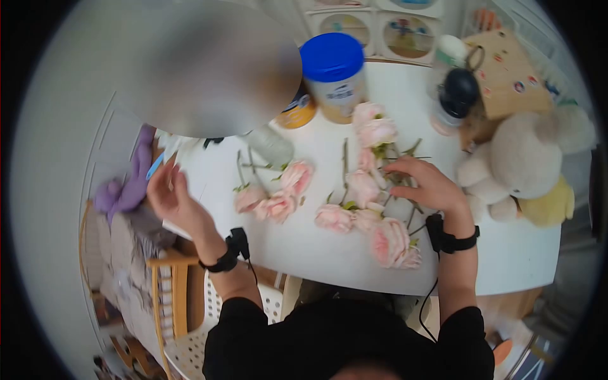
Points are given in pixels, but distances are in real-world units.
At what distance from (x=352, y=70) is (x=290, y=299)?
2.228ft

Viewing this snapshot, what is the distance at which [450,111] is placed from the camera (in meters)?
0.287

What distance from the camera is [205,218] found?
0.265m

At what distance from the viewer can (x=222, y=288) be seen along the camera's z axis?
320 millimetres

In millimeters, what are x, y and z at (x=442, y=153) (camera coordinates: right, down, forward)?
(297, -86, 347)

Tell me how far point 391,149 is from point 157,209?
0.440 meters

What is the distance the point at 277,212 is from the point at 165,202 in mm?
232

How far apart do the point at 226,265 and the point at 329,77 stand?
14.97 inches

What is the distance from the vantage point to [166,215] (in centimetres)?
22.7

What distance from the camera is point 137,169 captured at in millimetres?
2022

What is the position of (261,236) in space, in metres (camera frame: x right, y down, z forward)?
(-0.114, 0.107, 0.456)

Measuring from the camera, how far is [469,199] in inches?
10.71

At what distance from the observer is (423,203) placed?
0.271 metres

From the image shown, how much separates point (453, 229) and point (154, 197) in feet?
1.482

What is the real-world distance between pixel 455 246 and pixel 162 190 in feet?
1.561

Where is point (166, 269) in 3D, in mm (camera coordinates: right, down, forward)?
(-1026, 559, 1050)

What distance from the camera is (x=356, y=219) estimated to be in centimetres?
34.4

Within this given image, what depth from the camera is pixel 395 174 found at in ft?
1.190
